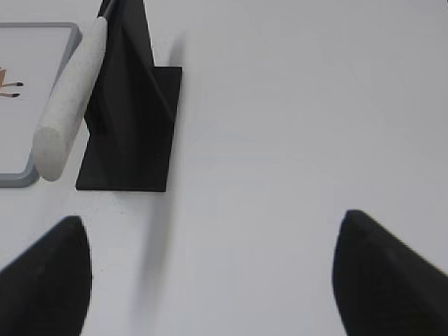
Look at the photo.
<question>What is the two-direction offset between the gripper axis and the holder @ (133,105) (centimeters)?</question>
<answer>6.4cm to the left, 6.0cm down.</answer>
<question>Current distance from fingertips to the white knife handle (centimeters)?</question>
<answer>17.5cm.</answer>
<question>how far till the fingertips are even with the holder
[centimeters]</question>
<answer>29.1cm.</answer>
